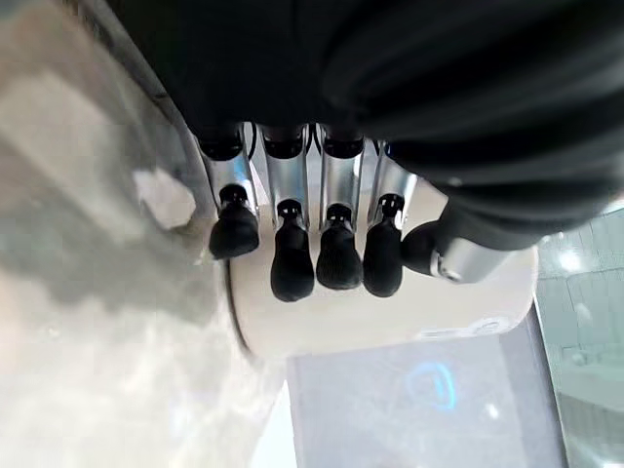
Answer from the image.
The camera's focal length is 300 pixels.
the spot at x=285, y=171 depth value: 12 cm
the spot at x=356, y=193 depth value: 13 cm
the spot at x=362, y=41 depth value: 5 cm
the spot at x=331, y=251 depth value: 12 cm
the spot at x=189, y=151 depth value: 13 cm
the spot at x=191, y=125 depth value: 9 cm
